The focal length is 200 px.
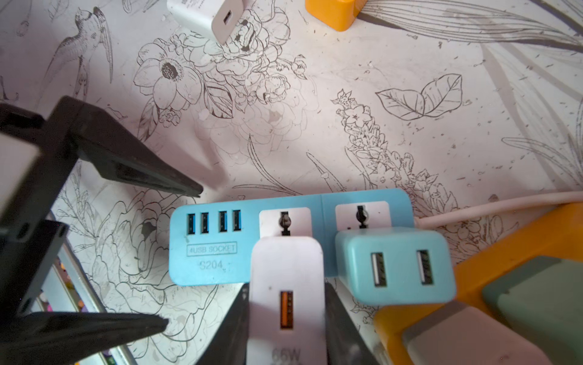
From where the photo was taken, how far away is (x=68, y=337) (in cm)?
9.0

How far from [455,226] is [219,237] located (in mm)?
167

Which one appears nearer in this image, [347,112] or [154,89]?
[347,112]

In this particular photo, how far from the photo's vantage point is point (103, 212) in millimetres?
205

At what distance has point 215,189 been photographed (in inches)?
7.40

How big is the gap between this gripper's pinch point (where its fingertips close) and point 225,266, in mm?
42

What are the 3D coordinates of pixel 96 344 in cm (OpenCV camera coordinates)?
(-8.8, 7.1, 9.5)

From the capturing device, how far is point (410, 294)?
7.9 cm

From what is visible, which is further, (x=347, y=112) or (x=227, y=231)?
(x=347, y=112)

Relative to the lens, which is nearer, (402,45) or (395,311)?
(395,311)

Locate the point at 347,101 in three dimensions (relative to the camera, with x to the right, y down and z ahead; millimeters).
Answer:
(54, -64, 180)

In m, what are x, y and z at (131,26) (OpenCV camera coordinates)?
(-0.183, -0.168, 0.240)

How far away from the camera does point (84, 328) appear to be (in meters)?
0.10

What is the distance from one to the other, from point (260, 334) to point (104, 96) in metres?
0.29

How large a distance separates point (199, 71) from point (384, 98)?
0.18 meters

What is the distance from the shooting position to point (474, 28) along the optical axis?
17.1 centimetres

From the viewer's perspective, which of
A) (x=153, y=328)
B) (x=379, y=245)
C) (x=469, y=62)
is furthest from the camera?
(x=469, y=62)

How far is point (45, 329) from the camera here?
9.6 cm

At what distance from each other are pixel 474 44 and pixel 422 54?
0.04 metres

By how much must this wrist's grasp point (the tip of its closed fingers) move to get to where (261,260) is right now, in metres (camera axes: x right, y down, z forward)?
(-0.010, -0.022, -0.017)

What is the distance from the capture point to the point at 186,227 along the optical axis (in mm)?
125

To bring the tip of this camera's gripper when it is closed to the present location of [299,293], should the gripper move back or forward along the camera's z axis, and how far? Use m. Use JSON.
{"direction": "back", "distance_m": 0.020}

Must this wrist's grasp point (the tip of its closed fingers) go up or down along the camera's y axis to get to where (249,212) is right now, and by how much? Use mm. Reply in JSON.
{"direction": "up", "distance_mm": 33}

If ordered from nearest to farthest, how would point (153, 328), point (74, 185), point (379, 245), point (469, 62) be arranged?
point (379, 245) → point (153, 328) → point (469, 62) → point (74, 185)

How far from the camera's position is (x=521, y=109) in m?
0.15

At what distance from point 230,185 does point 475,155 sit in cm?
19.8

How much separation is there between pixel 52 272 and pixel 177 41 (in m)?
0.26
